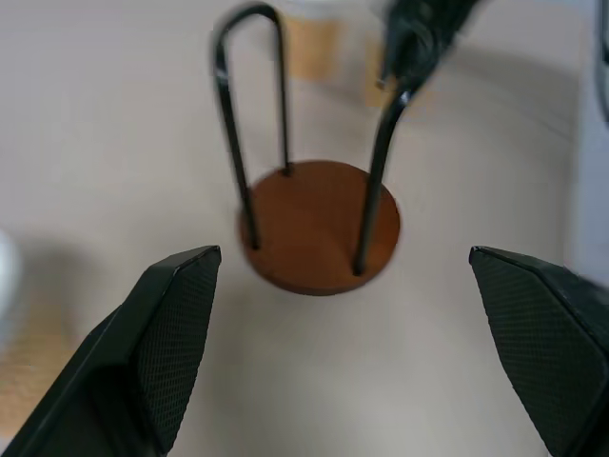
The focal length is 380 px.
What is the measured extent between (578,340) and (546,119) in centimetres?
37.2

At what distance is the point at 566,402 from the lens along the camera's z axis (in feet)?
0.212

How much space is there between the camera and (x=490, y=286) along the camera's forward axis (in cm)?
9.3

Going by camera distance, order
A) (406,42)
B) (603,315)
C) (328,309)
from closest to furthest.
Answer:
(603,315)
(406,42)
(328,309)

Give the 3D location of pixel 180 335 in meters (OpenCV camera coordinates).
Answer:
(-0.025, 0.021, 0.074)

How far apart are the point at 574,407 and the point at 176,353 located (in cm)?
7.1

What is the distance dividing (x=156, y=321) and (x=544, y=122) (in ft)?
1.331

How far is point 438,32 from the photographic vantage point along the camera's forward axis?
0.166m

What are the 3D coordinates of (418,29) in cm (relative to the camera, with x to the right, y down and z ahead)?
(5.1, -9.1, 16.7)

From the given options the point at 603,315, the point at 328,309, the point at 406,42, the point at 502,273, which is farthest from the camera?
the point at 328,309

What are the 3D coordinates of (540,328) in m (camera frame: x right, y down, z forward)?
(0.046, 0.019, 0.072)

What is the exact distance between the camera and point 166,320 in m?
0.068

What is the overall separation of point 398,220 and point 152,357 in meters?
0.218

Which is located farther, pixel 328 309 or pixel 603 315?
pixel 328 309

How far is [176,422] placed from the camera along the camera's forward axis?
71 millimetres

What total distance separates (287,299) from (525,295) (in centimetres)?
16.4

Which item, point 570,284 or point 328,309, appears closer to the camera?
point 570,284

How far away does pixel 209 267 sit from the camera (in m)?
0.095

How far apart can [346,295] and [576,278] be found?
0.543 ft

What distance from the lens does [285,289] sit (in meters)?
0.232

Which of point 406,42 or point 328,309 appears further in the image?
point 328,309

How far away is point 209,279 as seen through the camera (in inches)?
3.76

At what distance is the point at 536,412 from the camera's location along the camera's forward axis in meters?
0.073
